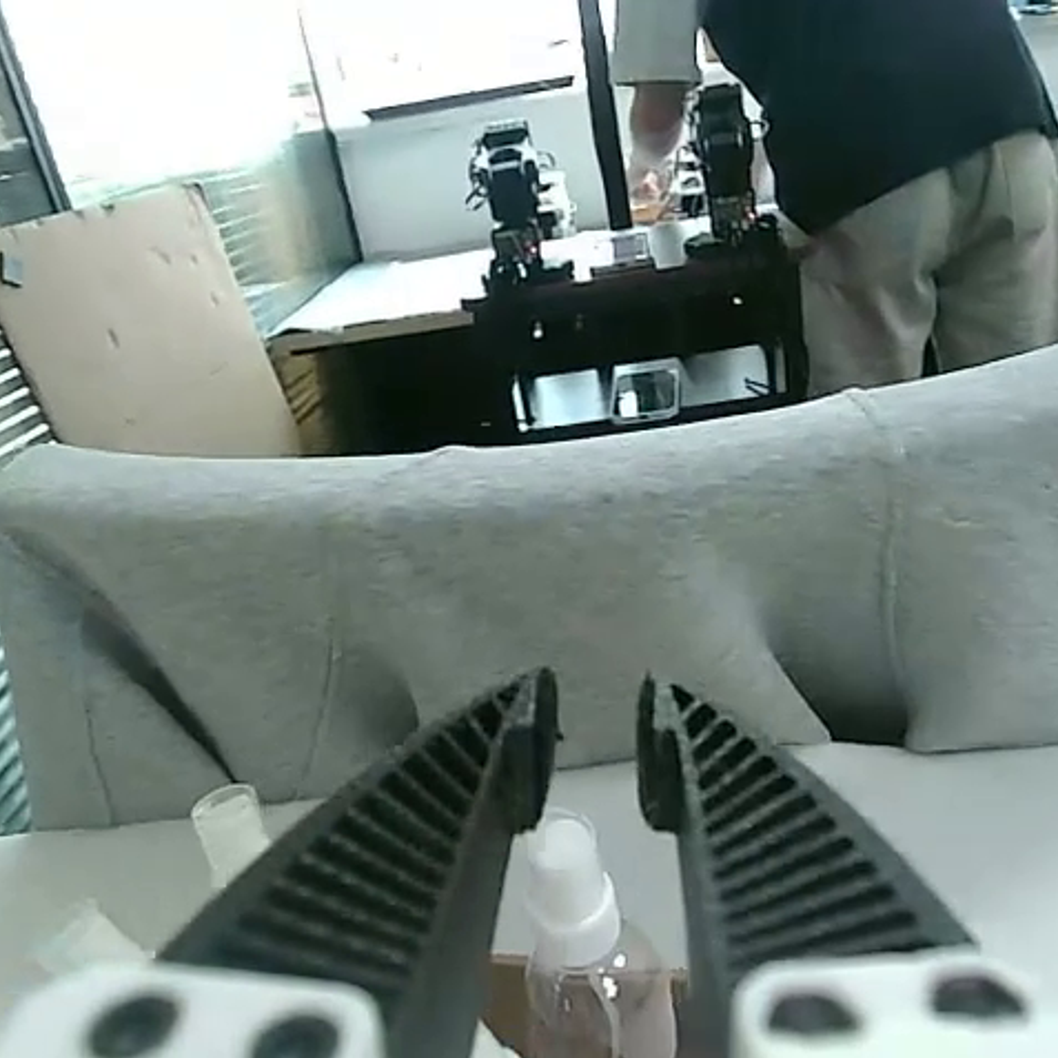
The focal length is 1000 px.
how wide would u say the translucent cap at pixel [575, 910] is
Report lengths in cm. Digits only. 2.1
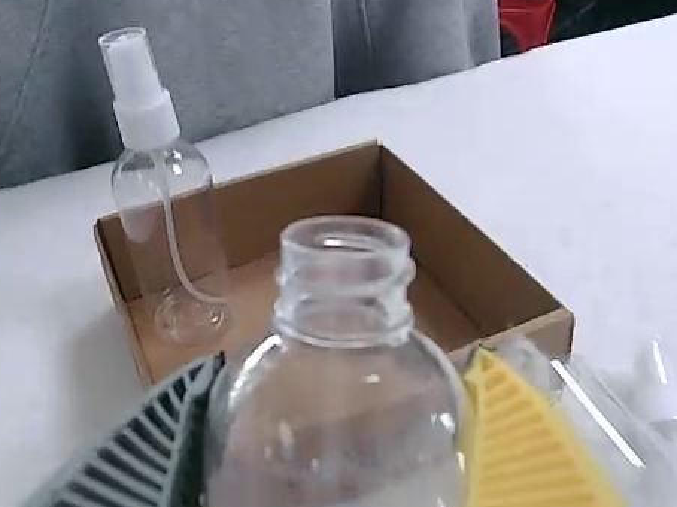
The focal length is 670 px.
how wide would u say the bottle at pixel [163, 187] is
Report lengths in cm. Digits only. 4.5
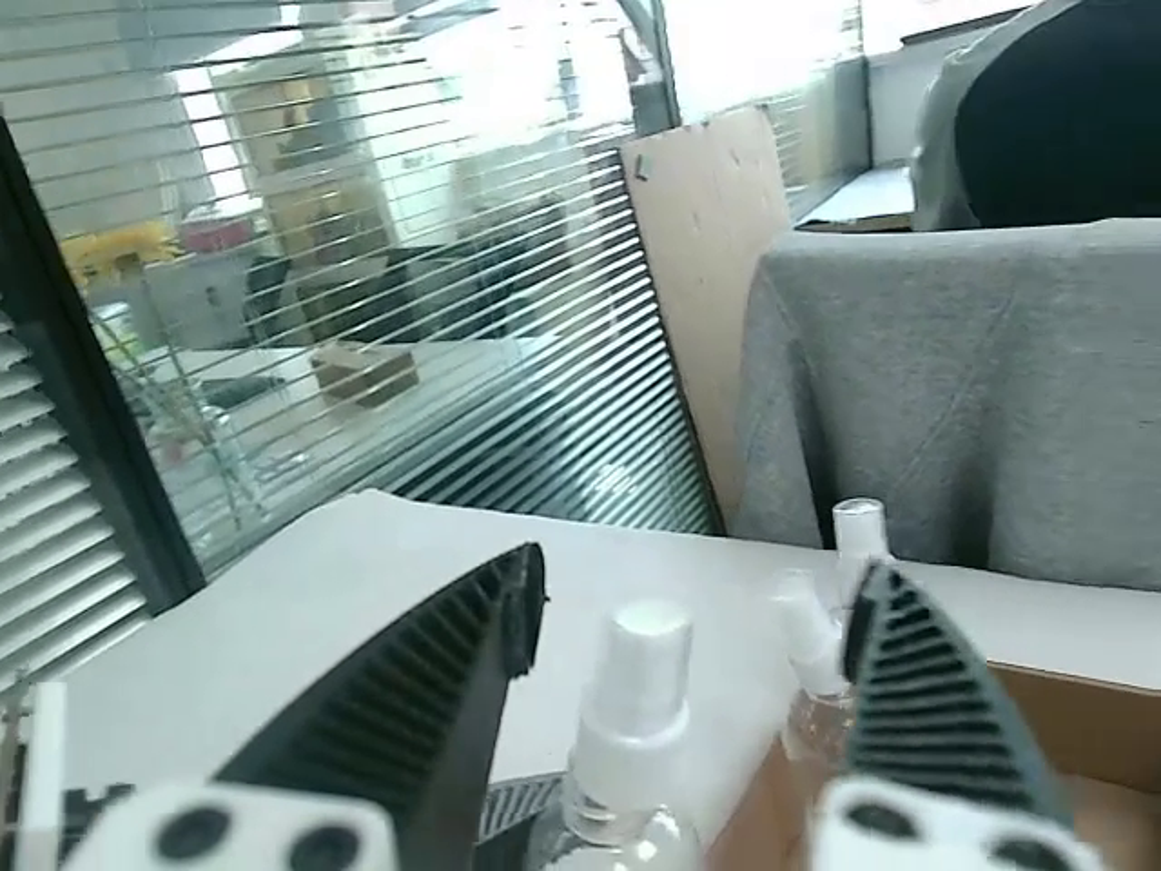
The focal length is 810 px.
how wide would u say the box at pixel [356, 372] is
Report lengths in cm. Digits only. 6.9
